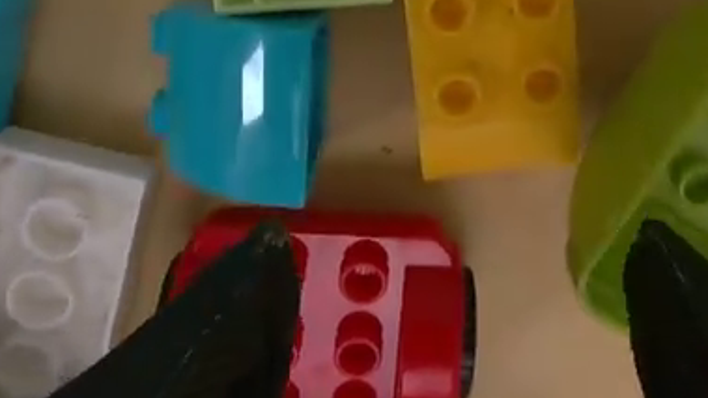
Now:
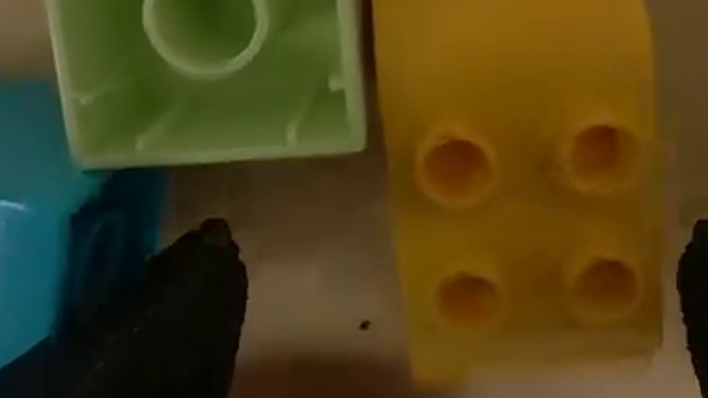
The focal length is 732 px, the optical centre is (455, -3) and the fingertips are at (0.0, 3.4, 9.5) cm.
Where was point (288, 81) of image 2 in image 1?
out of view
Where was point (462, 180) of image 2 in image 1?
[452, 19]
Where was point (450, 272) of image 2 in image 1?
[447, 80]
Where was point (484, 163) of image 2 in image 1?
[465, 8]
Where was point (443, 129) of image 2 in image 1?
out of view
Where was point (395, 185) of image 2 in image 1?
[410, 27]
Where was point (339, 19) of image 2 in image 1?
out of view
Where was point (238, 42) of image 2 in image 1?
out of view
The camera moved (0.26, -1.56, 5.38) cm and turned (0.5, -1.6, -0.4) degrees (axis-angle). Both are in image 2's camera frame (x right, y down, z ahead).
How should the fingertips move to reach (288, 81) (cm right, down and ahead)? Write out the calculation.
Match in image 1: out of view, so can't triangulate
Depth by eye ≈ 8.7 cm
Right of the camera = (x - centre x) · depth / focal length = (288 - 455) · 8.7 / 732 = -2.0 cm
Down from the camera = (y - centre y) · depth / focal length = (81 - (-3)) · 8.7 / 732 = 1.0 cm
Offset = (right, down, depth) - fingertips = (-2.0, 1.0, 8.7) - (0.0, 3.4, 9.5) = (-2.0, -2.4, -0.8) cm
Is that point where the fingertips would close? no
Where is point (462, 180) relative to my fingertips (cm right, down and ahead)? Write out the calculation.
Match in image 1: (452, 19)
Lens distortion: small
With the camera's turn undone = (452, 19) rotated by (-0.5, 1.6, 0.4) degrees = (472, 25)
Shift in y = 25 - 180 = -155 px
Pixels from centre = 25 - (-3) = 28 px
Depth = (focal length · move down - pixels from centre · move ahead) / shift = (732 · (-1.56) - 28 · 5.38) / (-155) = (-1141.92 - 150.64) / (-155) = -1292.56 / (-155) = 8.3 cm
Right of the camera = (x - centre x) · depth / focal length = (462 - 455) · 8.3 / 732 = 0.1 cm
Down from the camera = (y - centre y) · depth / focal length = (180 - (-3)) · 8.3 / 732 = 2.1 cm
Offset = (right, down, depth) - fingertips = (0.1, 2.1, 8.3) - (0.0, 3.4, 9.5) = (0.1, -1.3, -1.2) cm
Is that point where the fingertips would close? maybe
